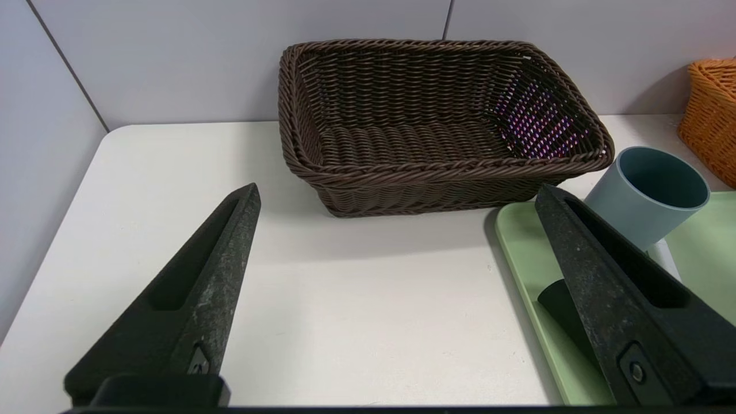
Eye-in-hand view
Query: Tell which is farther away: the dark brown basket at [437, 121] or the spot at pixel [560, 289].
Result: I think the dark brown basket at [437, 121].
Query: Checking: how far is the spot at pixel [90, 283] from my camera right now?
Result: Estimated at 0.322 meters.
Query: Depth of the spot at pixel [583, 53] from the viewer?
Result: About 0.452 meters from the camera.
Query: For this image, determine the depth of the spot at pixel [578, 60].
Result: Depth: 0.459 meters.
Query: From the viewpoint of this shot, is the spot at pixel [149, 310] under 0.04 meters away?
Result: no
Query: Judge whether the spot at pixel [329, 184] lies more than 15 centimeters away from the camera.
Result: yes
